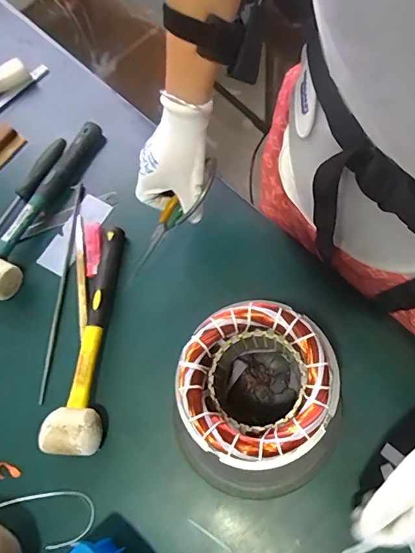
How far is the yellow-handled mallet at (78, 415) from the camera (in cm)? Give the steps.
Endpoints: (122, 229), (63, 455)
Actual size ≈ 28.8 cm
Apparent size = sqrt((122 - 63)^2 + (455 - 229)^2) = 234 px
Focal length ≈ 440 px
Depth = focal length * actual size / apparent size = 440 * 28.8 / 234 = 54.2 cm
